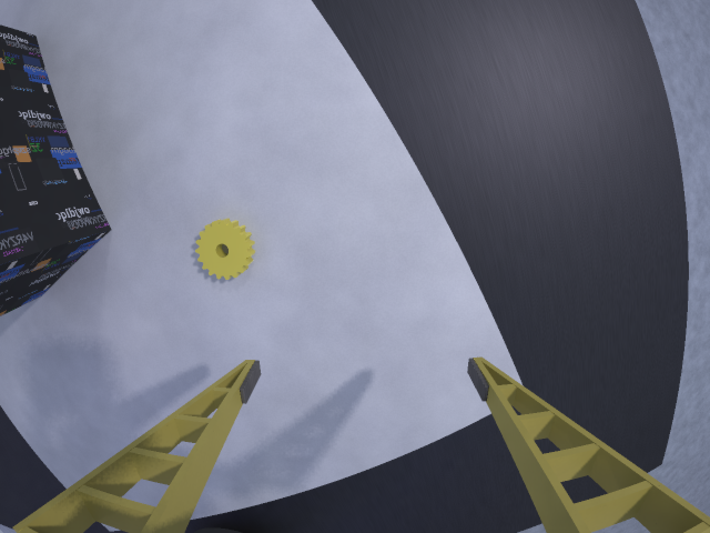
[request] Camera-to-gear near (216,253) range?
[reply] 16 centimeters.
[request] Find the distance between the surface at (313,124) and the camera.
[reply] 15 centimeters.
[request] Camera-to-surface at (84,48) range?
[reply] 14 centimeters.
[request] Checking: how far is the surface at (460,347) from my camera right now?
[reply] 18 centimeters.
[request] What's the distance from my viewpoint to the surface at (161,385)?
[reply] 19 centimeters.
